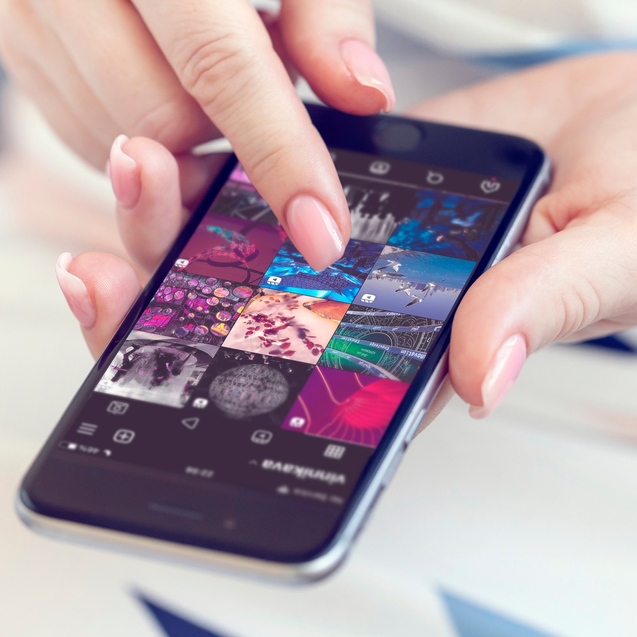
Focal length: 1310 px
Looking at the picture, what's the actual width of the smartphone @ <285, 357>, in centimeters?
7 centimeters
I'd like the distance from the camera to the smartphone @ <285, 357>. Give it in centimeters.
31 centimeters
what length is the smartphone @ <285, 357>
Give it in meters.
0.13 meters
